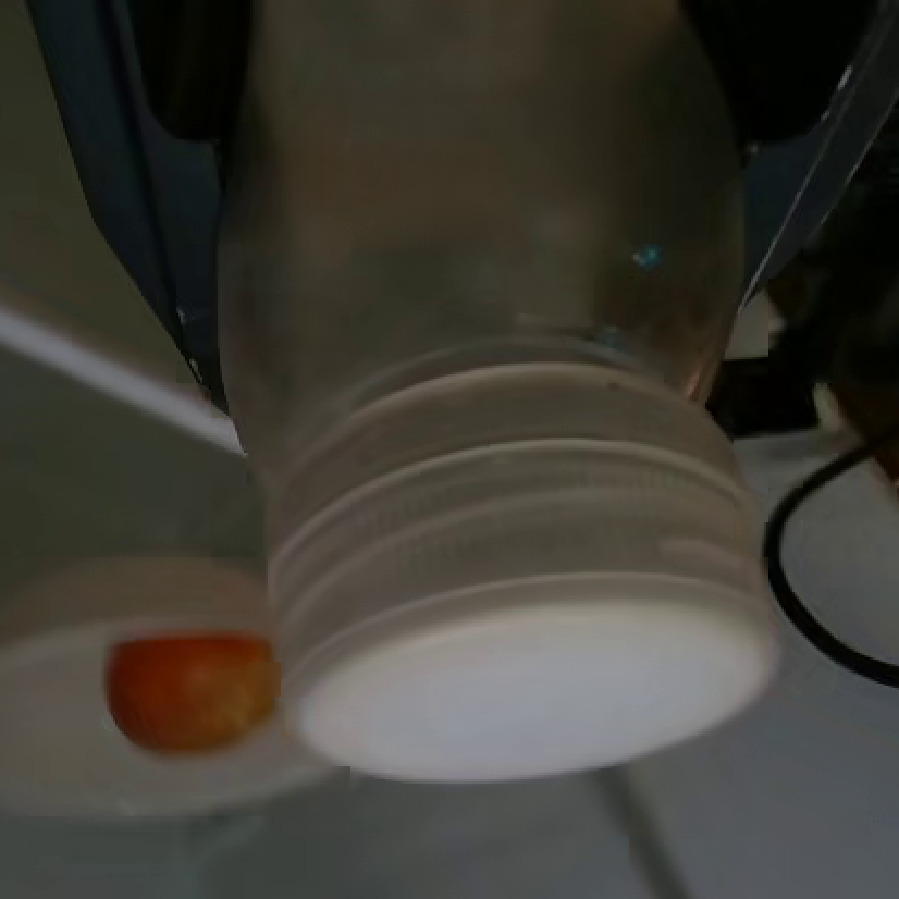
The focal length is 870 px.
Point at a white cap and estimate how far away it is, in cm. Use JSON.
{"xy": [521, 597], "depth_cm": 5.8}
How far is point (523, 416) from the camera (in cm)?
6.2
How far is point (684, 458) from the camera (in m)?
0.065
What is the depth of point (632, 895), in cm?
31.5
